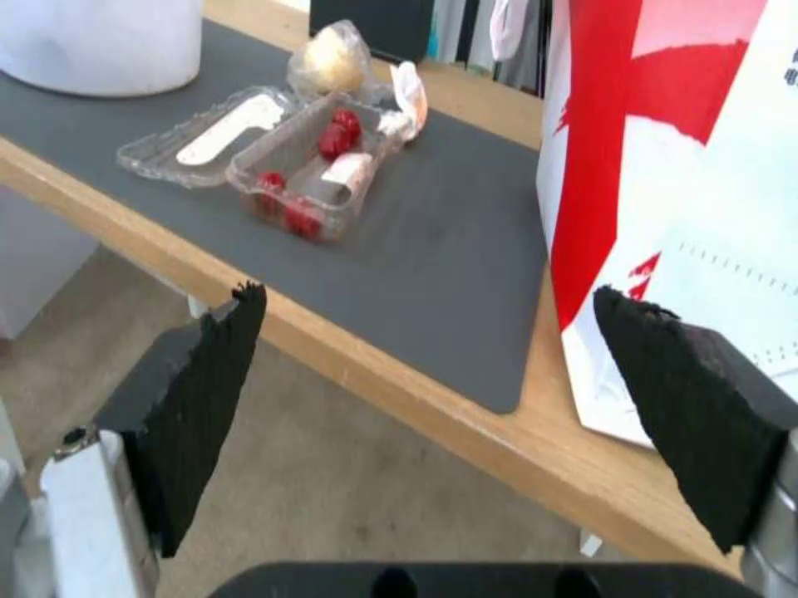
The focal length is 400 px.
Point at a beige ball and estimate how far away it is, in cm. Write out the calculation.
Pixel: (331, 56)
Edges: (288, 62), (371, 56)
Size in the image = √((371 - 288)² + (62 - 56)²) = 83 px
Physical size ≈ 10.7 cm
Distance from the camera = focal length × physical size / size in the image = 400 × 10.7 / 83 = 51.6 cm
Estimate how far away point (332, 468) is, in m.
1.084
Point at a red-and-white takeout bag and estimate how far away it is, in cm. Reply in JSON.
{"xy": [682, 166], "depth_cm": 18.6}
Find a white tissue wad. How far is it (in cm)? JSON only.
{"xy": [409, 94], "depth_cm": 50.2}
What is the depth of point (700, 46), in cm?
17.5
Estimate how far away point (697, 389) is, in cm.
8.7
